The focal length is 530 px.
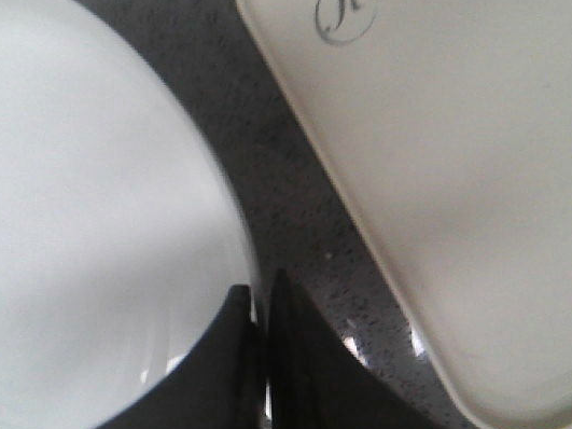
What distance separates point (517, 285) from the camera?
239mm

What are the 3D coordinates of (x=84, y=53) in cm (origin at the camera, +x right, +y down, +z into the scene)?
(-6.3, -5.1, 16.5)

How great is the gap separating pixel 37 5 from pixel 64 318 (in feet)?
0.33

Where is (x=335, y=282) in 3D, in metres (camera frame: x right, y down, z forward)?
(0.024, 0.033, 0.255)

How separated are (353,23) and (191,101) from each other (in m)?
0.09

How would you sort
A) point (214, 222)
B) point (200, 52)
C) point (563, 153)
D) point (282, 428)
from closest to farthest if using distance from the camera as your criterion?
point (282, 428), point (214, 222), point (563, 153), point (200, 52)

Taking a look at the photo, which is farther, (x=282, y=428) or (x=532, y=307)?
(x=532, y=307)

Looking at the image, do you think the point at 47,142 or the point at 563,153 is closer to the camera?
the point at 47,142

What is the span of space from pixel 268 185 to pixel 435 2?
114 millimetres

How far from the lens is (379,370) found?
251 mm

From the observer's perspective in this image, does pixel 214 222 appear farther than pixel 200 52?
No

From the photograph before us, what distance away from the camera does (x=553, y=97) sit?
0.24 metres

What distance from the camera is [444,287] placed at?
9.65 inches

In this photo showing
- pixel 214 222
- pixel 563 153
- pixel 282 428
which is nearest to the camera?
pixel 282 428

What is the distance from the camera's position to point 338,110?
0.25 m

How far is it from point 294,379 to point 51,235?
4.71 inches

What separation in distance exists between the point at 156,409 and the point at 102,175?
114 mm

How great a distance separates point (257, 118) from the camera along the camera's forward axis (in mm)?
263

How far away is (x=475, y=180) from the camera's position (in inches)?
9.51

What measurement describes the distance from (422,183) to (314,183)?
0.05 m

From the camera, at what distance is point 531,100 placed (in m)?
0.24

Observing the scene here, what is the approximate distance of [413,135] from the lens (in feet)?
0.81

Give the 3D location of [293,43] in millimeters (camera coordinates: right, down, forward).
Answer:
(4, -84, 258)
